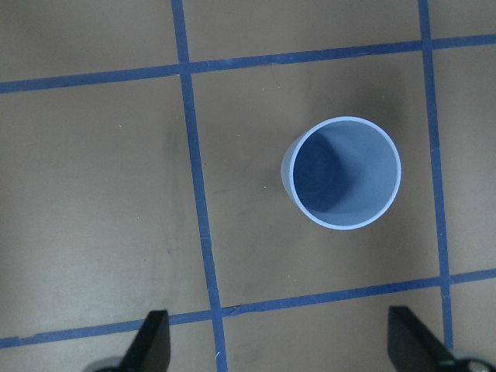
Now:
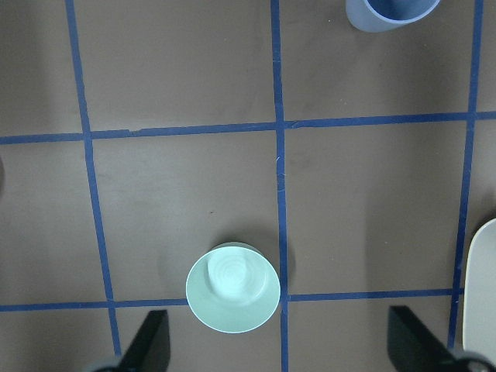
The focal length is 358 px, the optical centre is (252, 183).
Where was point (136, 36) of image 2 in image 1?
[23, 222]
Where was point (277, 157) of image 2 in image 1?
[217, 353]
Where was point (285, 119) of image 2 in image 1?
[222, 306]
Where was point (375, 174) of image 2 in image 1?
[341, 361]
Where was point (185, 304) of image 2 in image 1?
out of view
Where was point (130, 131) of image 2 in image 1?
[20, 338]
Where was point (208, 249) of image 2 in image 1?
out of view
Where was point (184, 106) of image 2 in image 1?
[91, 301]
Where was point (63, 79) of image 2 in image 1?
out of view
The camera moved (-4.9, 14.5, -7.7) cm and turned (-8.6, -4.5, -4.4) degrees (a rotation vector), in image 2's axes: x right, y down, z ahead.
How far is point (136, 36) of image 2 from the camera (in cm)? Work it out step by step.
Same point in image 1: (23, 222)
Lens distortion: small
Corrected for the turn = (23, 222) rotated by (8.6, 4.5, 4.4) degrees = (61, 152)
Disparity in y = 152 - 36 = 116 px
Pixels from centre = 152 - 183 = -31 px
Depth = (focal length * move down - pixels from centre * move ahead) / disparity = (358 * 14.5 - (-31) * (-7.7)) / 116 = (5191 - 238.7) / 116 = 4952.3 / 116 = 42.7 cm
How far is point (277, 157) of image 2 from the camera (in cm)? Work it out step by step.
Same point in image 1: (217, 353)
Lens distortion: small
Corrected for the turn = (217, 353) rotated by (8.6, 4.5, 4.4) degrees = (236, 288)
Disparity in y = 288 - 157 = 131 px
Pixels from centre = 288 - 183 = 105 px
Depth = (focal length * move down - pixels from centre * move ahead) / disparity = (358 * 14.5 - 105 * (-7.7)) / 131 = (5191 - (-808.5)) / 131 = 5999.5 / 131 = 45.8 cm
